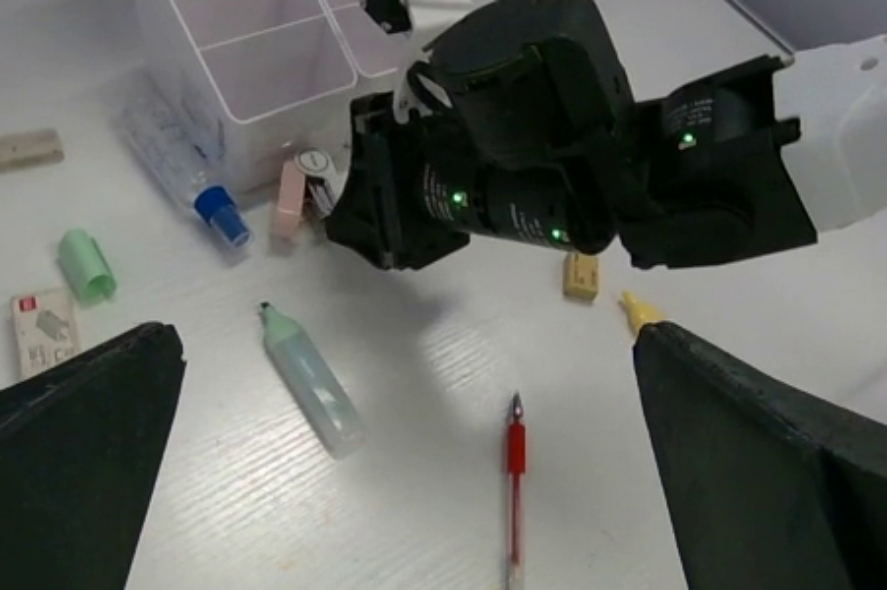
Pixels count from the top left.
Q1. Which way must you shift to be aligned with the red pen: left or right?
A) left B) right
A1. B

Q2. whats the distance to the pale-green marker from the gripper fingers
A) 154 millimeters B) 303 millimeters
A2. B

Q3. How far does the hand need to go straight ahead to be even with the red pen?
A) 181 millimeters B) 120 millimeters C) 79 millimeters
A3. B

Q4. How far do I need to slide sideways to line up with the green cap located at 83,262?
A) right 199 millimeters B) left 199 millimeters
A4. B

